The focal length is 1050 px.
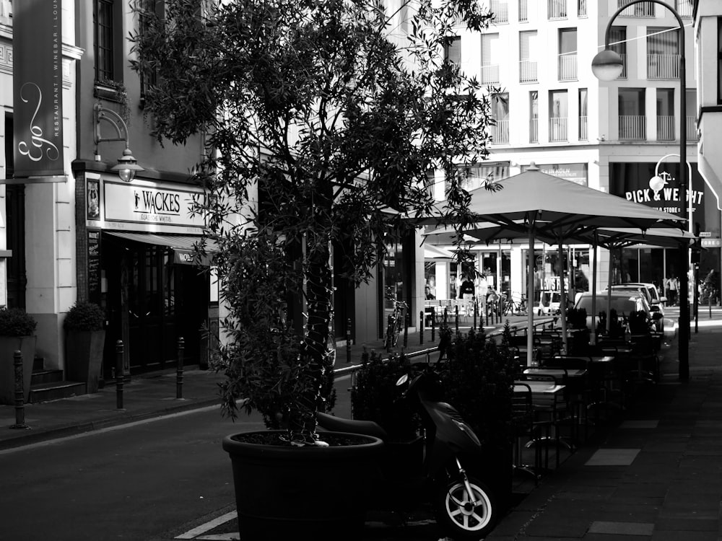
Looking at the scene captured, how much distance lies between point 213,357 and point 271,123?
1705 millimetres

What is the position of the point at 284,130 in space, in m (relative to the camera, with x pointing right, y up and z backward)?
(-0.55, 1.00, -7.50)

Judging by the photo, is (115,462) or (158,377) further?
(158,377)

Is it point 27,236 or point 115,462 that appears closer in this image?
point 115,462

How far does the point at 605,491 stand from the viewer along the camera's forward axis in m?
8.55

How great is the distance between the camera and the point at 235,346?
22.9ft

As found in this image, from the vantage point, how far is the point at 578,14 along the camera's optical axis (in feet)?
186

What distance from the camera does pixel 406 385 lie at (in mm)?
7492

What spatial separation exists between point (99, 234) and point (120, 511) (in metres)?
10.8

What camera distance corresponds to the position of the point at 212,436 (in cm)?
1305

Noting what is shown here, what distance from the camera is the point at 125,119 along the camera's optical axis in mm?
19766

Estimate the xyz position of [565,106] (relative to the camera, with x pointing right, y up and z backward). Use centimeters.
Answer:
(1111, 892, -5712)

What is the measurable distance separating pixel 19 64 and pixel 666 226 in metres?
10.8

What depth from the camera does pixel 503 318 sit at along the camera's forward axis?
4825 cm

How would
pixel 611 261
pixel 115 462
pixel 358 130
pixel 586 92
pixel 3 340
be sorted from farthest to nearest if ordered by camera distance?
pixel 586 92, pixel 611 261, pixel 3 340, pixel 115 462, pixel 358 130

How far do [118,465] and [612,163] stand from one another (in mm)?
48984

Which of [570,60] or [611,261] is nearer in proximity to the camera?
[611,261]

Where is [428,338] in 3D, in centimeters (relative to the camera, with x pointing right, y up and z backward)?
(214, -217, -3341)

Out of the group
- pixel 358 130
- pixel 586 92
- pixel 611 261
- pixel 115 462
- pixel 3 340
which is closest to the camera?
pixel 358 130

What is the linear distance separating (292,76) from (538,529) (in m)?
3.51

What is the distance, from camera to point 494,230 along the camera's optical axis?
52.9 feet

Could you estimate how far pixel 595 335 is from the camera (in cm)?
1736

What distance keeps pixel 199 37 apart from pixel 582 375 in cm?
591
